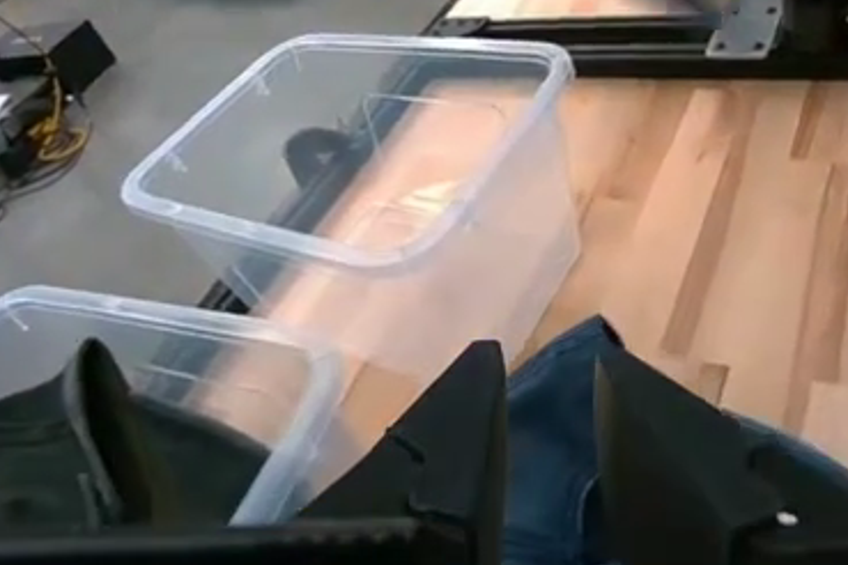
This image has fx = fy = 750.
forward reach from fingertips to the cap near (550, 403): 9 in
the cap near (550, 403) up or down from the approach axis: down
